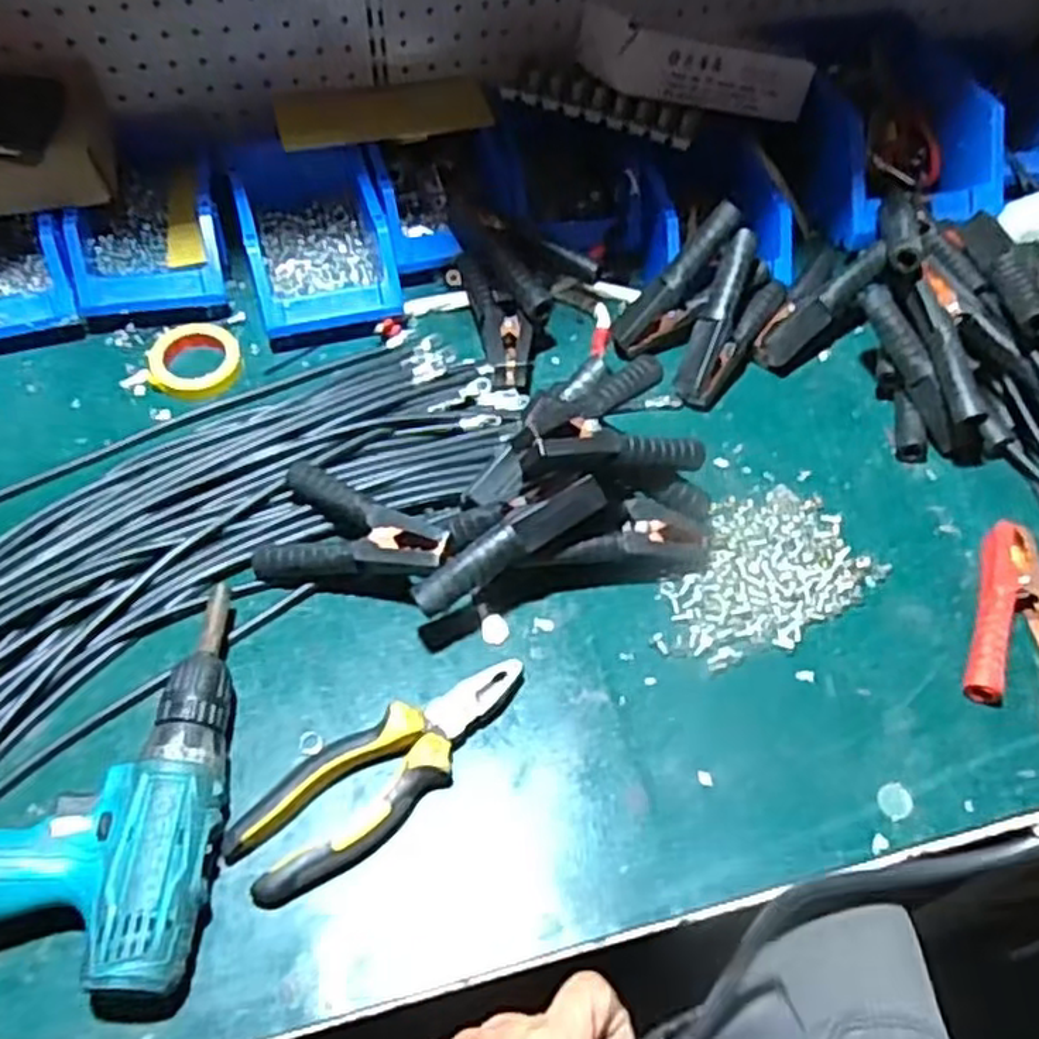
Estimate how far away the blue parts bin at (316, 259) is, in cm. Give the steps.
Edge pixels: (278, 145), (322, 340)
Physical size parallel to the image plane ~ 17.2 cm
Apparent size = sqrt((322 - 278)**2 + (340 - 145)**2) = 200 px
Focal length ~ 900 px
Depth = focal length * physical size / apparent size = 900 * 17.2 / 200 = 77.4 cm
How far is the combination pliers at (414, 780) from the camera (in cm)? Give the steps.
Edge pixels: (253, 883), (523, 678)
Physical size parallel to the image plane ~ 20.7 cm
Apparent size = sqrt((523 - 253)**2 + (883 - 678)**2) = 339 px
Depth = focal length * physical size / apparent size = 900 * 20.7 / 339 = 55.0 cm
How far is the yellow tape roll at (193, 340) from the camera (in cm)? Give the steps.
Edge pixels: (145, 360), (242, 360)
Physical size parallel to the image plane ~ 7.7 cm
Apparent size = 242 - 145 = 97 px
Depth = focal length * physical size / apparent size = 900 * 7.7 / 97 = 71.4 cm
